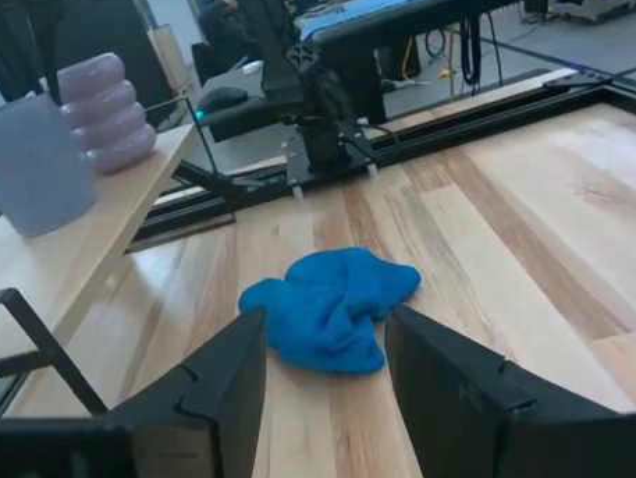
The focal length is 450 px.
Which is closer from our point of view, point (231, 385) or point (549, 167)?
point (231, 385)

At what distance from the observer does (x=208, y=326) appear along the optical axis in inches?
17.43

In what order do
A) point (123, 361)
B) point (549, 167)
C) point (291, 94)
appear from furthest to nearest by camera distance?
point (291, 94), point (549, 167), point (123, 361)

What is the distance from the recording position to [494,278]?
0.39 metres

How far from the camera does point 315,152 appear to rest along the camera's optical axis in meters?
0.64

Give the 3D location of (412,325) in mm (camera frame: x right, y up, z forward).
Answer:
(19, -17, 92)

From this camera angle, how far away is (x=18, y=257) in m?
0.33

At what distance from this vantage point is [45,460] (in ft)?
0.11

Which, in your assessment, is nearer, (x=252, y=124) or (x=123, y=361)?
(x=123, y=361)

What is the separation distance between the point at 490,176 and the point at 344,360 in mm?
319

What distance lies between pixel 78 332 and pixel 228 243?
0.681 feet

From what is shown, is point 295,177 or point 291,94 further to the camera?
point 295,177

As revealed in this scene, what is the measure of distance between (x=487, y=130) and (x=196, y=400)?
65.1cm

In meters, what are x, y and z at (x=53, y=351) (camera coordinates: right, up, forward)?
(-0.133, -0.057, 0.216)

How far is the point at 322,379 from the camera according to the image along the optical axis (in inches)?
13.56

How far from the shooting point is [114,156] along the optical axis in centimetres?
44.7

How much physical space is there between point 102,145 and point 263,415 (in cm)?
30.9

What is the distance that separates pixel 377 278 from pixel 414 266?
66mm

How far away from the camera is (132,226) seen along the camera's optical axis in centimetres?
33.3

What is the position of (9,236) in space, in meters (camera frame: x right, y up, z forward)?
(-0.278, 0.003, 0.383)

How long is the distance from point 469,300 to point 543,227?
0.12 m

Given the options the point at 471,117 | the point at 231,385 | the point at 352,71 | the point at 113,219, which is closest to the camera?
the point at 231,385

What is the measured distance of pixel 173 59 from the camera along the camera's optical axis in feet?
14.00
